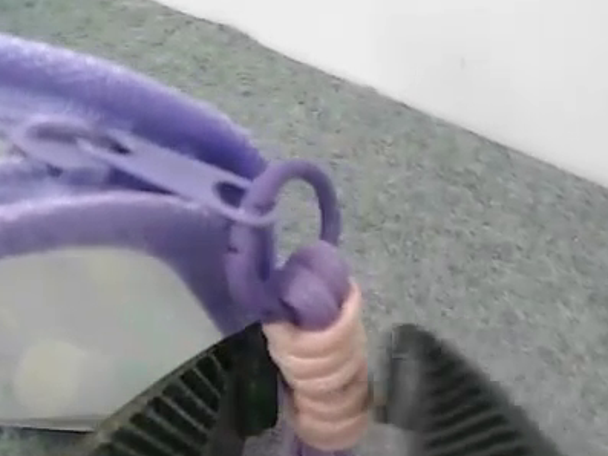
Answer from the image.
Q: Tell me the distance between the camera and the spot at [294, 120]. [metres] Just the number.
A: 0.380
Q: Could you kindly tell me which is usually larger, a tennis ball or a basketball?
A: A basketball is larger than a tennis ball.
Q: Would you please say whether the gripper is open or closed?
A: Closed around something
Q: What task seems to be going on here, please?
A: Pulling a zipper
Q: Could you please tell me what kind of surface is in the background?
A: A speckled grey surface
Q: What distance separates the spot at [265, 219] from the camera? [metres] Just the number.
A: 0.109
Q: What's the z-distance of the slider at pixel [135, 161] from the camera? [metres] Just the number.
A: 0.103
